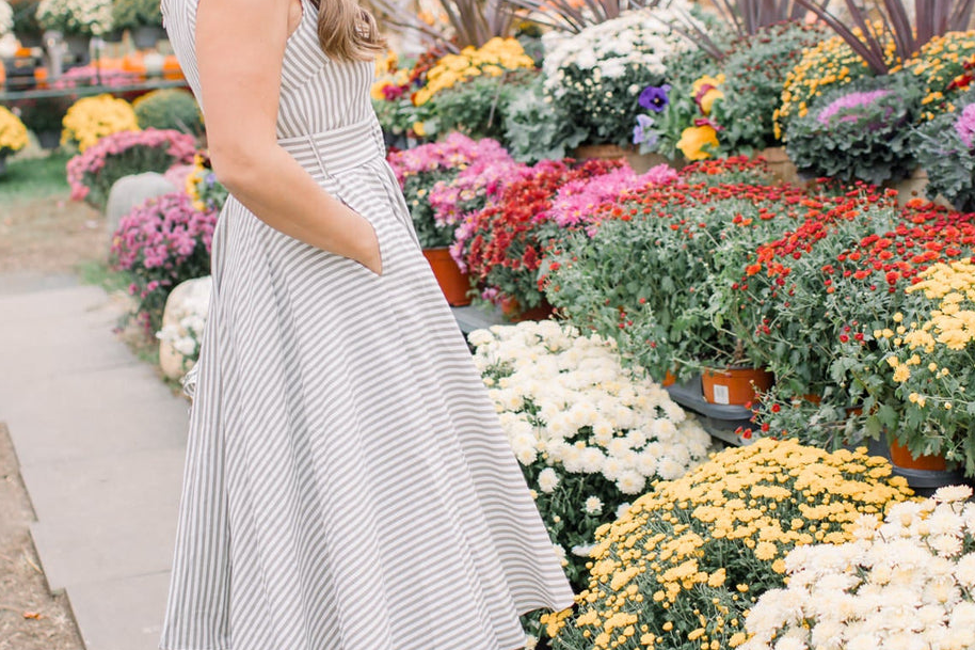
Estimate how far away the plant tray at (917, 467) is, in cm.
271.5
